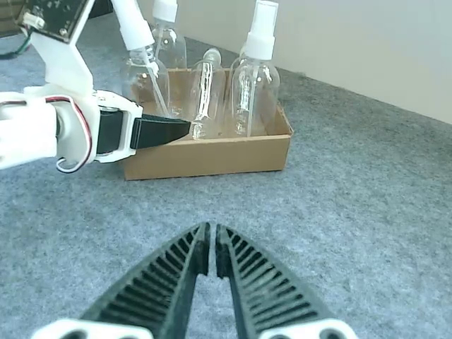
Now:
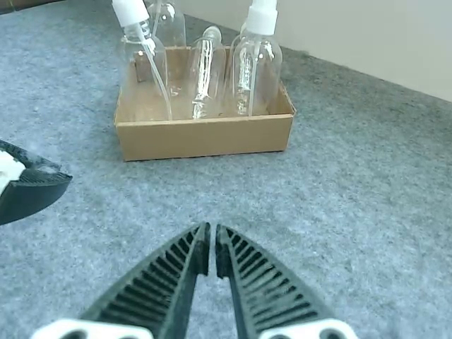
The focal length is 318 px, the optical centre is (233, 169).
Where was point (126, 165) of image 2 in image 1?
[126, 184]
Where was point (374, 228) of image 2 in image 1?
[372, 247]
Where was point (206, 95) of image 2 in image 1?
[206, 116]
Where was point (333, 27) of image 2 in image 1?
[329, 50]
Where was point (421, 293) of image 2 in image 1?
[419, 312]
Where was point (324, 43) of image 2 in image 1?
[320, 65]
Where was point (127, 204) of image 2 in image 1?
[127, 223]
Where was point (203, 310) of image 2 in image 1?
[202, 330]
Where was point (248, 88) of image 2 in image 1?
[247, 109]
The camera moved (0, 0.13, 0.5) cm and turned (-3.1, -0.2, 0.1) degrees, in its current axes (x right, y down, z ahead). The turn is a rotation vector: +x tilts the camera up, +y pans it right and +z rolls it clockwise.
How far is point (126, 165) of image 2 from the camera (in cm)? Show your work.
In image 1: (126, 184)
Lens distortion: small
Corrected for the turn = (126, 184) rotated by (3.1, 0.2, -0.1) degrees = (127, 167)
Disparity in y = 167 - 165 = 2 px, too small to triangulate
Depth by eye ≈ 28.3 cm
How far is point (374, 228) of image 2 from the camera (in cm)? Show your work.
In image 1: (372, 247)
Lens distortion: small
Corrected for the turn = (372, 247) rotated by (3.1, 0.2, -0.1) degrees = (372, 229)
Disparity in x = 372 - 374 = -2 px, too small to triangulate
Depth by eye ≈ 24.6 cm
